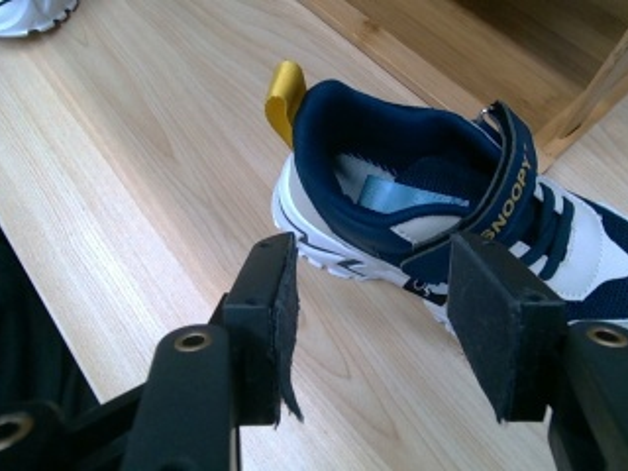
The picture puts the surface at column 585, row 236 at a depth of 19.2 centimeters.
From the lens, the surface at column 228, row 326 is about 7.6 centimeters away.
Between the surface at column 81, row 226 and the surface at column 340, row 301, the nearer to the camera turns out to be the surface at column 340, row 301.
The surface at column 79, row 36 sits 36.5 centimeters from the camera.
